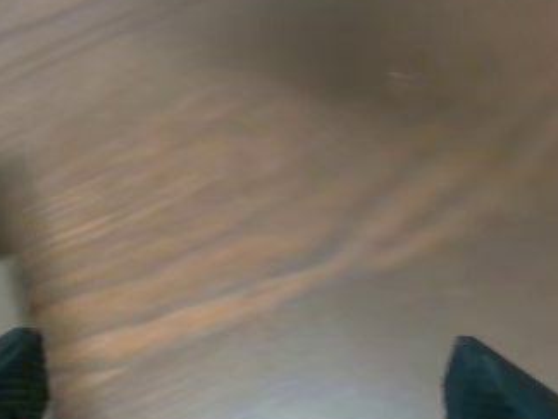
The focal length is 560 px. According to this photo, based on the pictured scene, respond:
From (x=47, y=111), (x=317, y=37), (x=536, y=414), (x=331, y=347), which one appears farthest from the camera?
(x=47, y=111)

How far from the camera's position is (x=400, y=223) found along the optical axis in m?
0.30

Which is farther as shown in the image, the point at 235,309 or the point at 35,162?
the point at 35,162

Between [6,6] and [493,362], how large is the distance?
385 mm

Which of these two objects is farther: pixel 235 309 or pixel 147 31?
pixel 147 31

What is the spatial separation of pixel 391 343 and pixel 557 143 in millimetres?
133

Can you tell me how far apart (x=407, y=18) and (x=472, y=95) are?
0.06m

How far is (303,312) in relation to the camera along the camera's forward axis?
30.4 centimetres

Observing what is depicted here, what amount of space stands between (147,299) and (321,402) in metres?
0.11

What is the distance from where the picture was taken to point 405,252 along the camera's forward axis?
0.984ft

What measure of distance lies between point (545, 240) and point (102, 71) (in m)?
0.27

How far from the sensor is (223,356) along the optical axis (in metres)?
0.31

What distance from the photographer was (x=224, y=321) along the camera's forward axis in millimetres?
310

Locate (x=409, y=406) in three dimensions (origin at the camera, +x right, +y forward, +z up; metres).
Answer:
(0.064, 0.290, -0.098)

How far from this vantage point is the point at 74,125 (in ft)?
1.11

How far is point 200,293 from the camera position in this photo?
314 mm

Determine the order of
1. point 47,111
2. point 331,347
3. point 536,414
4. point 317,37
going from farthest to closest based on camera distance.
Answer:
1. point 47,111
2. point 317,37
3. point 331,347
4. point 536,414

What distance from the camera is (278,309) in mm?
306

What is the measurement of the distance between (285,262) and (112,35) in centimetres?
18.0

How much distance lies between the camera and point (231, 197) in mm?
318

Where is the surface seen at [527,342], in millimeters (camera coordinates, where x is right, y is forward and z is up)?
(121, 286, -64)

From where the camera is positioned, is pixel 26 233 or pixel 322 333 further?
pixel 26 233

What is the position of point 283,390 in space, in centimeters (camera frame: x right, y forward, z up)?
(0.2, 30.1, -9.5)
